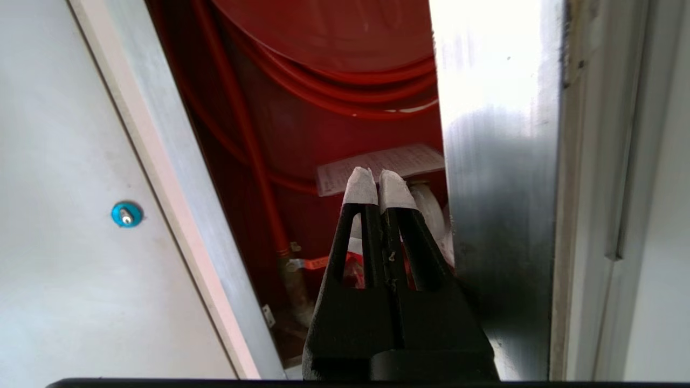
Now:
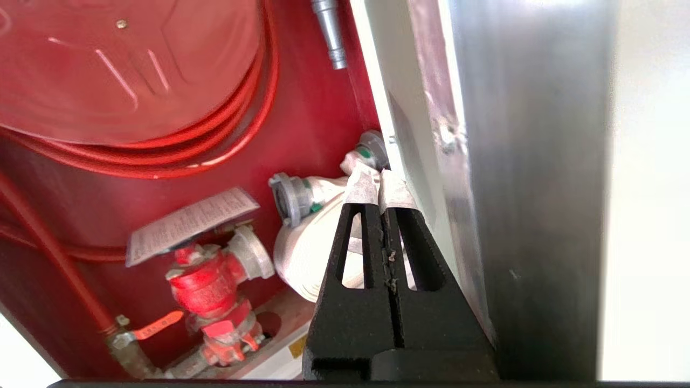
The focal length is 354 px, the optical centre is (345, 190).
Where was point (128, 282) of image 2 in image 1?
[302, 213]
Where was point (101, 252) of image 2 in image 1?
[288, 180]
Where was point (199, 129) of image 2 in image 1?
[412, 71]
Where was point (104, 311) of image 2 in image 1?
[284, 235]
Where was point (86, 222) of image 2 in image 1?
[282, 149]
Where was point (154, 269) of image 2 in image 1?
[326, 208]
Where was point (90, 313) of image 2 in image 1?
[275, 233]
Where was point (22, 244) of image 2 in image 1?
[236, 158]
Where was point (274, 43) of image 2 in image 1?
out of view
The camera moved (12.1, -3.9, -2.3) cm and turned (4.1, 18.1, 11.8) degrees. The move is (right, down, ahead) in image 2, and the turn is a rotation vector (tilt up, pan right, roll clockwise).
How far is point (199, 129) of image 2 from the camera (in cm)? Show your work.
Same point in image 1: (412, 71)
Lens distortion: small
With the camera's turn undone = (412, 71) rotated by (-4.1, -18.1, -11.8) degrees = (277, 99)
Parallax in x = 277 − 199 = 78 px
Pixels from centre = 277 − 345 = -68 px
Depth = (focal length × move right − pixels from centre × move ahead) / parallax = (354 × 12.1 − (-68) × (-2.3)) / 78 = (4283.4 − 156.4) / 78 = 4127 / 78 = 52.9 cm
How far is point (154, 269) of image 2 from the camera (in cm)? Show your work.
Same point in image 1: (326, 208)
Lens distortion: small
With the camera's turn undone = (326, 208) rotated by (-4.1, -18.1, -11.8) degrees = (215, 252)
Parallax in x = 215 − 154 = 61 px
Pixels from centre = 215 − 345 = -130 px
Depth = (focal length × move right − pixels from centre × move ahead) / parallax = (354 × 12.1 − (-130) × (-2.3)) / 61 = (4283.4 − 299) / 61 = 3984.4 / 61 = 65.3 cm
